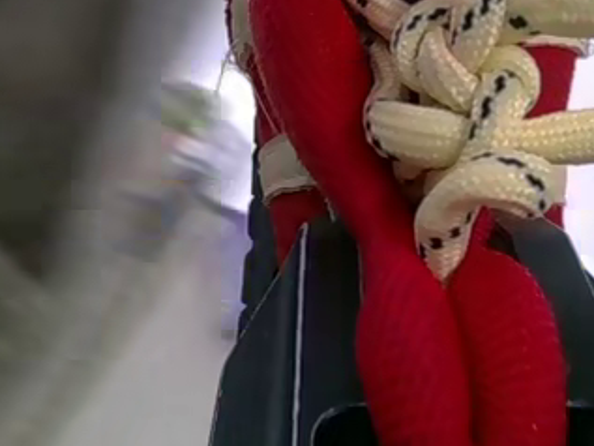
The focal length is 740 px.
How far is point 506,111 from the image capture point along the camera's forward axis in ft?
0.215

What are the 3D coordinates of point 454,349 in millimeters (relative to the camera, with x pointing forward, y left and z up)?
(62, -13, -11)

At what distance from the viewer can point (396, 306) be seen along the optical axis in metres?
0.062

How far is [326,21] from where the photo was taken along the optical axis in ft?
0.239

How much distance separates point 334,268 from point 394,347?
0.043ft

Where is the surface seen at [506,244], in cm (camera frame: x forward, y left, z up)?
(7.5, -2.2, -0.2)

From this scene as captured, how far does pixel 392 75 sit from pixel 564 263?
2.5cm

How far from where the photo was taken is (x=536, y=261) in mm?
72

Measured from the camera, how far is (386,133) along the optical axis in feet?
0.225

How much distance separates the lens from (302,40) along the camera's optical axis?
2.86 inches

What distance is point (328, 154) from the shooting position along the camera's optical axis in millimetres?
73

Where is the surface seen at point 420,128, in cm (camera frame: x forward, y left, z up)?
(6.8, -1.1, 0.9)

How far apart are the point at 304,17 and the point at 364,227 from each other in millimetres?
22

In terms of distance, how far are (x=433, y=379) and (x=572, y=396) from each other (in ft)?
0.039

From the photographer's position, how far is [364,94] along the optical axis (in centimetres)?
7.4

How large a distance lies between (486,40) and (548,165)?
1.3 centimetres

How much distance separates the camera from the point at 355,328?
64mm
